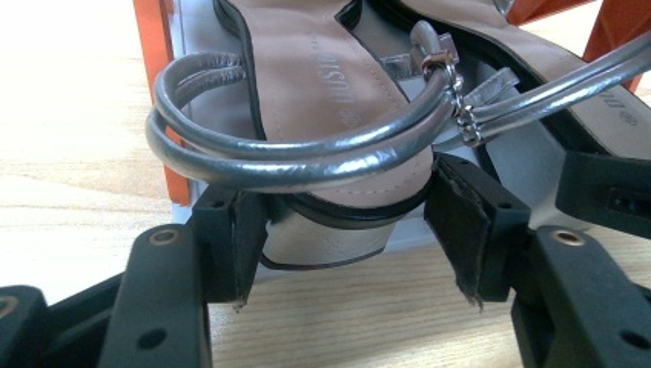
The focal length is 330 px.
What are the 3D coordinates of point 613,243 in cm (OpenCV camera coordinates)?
(16.0, 3.3, 18.4)

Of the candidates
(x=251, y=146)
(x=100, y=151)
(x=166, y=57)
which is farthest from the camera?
(x=100, y=151)

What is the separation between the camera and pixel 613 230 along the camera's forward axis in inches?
7.41

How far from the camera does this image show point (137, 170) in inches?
5.47

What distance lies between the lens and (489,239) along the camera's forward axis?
0.076m

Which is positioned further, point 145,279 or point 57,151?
point 57,151

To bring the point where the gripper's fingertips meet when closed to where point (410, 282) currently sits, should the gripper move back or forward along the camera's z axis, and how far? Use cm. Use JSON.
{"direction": "forward", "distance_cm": 3.2}

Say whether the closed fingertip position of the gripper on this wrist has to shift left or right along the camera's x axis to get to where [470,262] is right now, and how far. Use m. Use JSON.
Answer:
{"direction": "right", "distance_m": 0.027}

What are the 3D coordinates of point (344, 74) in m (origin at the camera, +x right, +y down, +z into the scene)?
(0.006, -0.033, 0.099)

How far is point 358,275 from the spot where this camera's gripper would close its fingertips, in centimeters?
4.6

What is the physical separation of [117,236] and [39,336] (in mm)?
74

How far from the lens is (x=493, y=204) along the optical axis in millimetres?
76

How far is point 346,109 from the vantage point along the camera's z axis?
0.091 meters

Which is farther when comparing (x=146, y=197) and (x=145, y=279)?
(x=146, y=197)

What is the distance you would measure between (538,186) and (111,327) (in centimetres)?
15.7

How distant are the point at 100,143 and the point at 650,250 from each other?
288 mm

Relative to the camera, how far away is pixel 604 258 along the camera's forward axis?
63 millimetres

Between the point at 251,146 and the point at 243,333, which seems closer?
the point at 251,146

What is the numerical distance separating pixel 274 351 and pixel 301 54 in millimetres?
102

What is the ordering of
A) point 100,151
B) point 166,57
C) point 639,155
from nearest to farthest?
point 166,57 < point 639,155 < point 100,151

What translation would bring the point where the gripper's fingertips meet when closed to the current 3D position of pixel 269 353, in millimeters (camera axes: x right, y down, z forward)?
(-30, 59, 7)

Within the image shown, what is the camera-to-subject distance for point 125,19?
0.176m

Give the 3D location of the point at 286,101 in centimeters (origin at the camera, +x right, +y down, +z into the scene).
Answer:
(-1.0, -2.2, 8.9)

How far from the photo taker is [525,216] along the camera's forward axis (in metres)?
0.074

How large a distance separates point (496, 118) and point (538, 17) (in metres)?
0.184

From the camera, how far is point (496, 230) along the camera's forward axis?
0.246 feet
